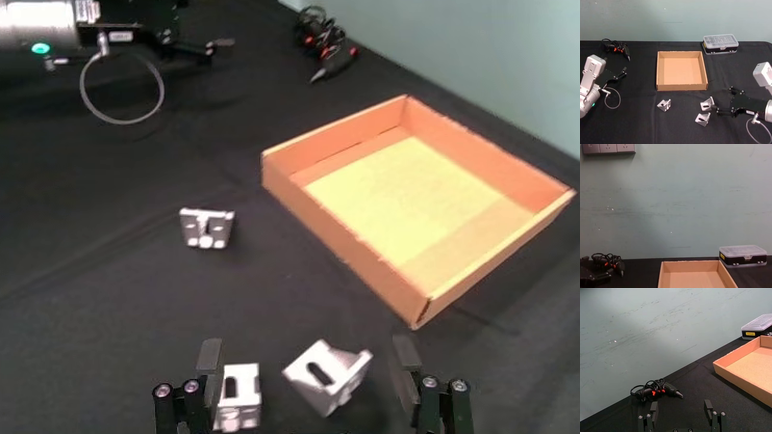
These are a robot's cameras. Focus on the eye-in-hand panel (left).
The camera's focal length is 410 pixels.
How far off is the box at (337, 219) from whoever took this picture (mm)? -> about 327 millimetres
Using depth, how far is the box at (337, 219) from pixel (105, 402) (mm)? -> about 207 millimetres
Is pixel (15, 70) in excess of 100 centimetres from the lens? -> no
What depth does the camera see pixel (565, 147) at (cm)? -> about 73.9 centimetres
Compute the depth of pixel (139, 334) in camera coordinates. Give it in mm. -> about 290 millimetres
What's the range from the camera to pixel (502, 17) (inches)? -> about 28.9 inches
